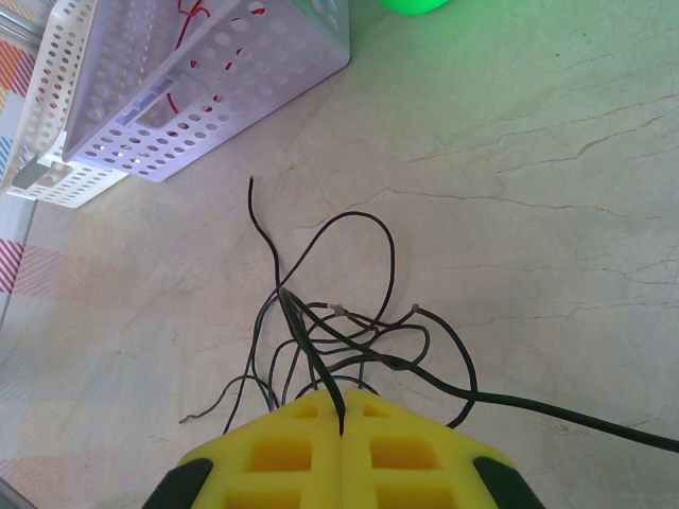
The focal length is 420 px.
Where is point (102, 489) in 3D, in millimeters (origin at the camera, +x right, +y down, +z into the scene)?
(-185, 186, 329)

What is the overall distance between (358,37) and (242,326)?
0.200m

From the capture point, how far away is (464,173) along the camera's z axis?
0.636 ft

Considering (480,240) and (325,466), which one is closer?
(325,466)

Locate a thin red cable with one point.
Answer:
[192, 13]

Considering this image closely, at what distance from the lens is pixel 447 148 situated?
8.01 inches

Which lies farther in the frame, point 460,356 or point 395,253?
point 395,253

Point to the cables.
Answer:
(340, 329)

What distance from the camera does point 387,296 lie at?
20.2cm

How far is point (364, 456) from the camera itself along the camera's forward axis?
65mm

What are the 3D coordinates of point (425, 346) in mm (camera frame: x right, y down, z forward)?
(40, 40, 184)

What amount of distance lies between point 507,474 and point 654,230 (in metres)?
0.124

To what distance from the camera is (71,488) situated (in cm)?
36.2

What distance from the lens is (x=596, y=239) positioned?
0.152 m

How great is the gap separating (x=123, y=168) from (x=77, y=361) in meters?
0.209

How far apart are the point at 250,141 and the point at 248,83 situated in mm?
53

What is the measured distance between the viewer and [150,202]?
1.334 ft

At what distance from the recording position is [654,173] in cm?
14.5

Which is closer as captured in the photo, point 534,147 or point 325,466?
point 325,466
